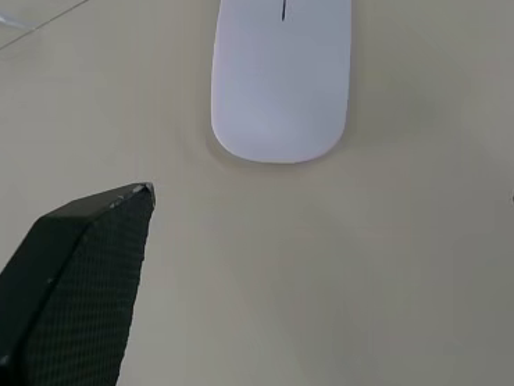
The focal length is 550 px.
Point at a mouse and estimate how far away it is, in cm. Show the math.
Pixel: (282, 52)
Opposite edges: (214, 54), (350, 54)
Apparent span = 350 − 214 = 136 px
True span ≈ 6.4 cm
Distance = focal length × true span / apparent span = 550 × 6.4 / 136 = 25.9 cm
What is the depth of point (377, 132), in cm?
23.5
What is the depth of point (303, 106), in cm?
23.7
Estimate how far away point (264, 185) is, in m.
0.233
